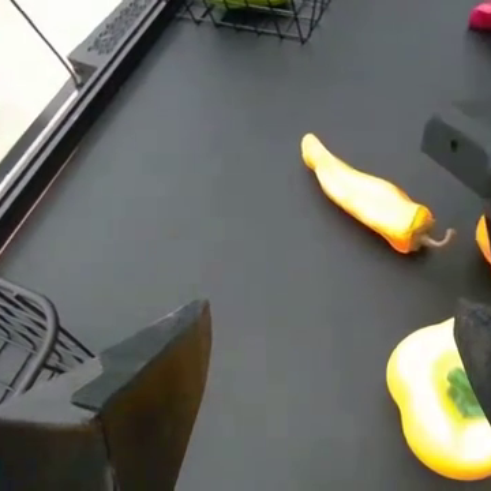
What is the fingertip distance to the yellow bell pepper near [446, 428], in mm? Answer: 129 millimetres
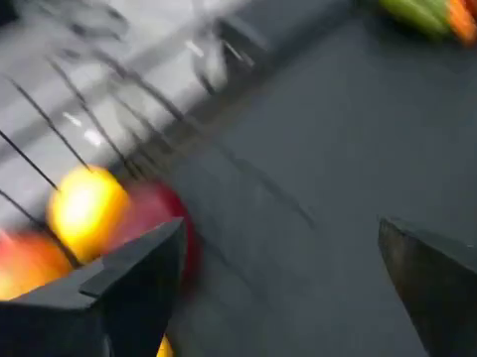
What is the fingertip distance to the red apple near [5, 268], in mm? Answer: 208 millimetres
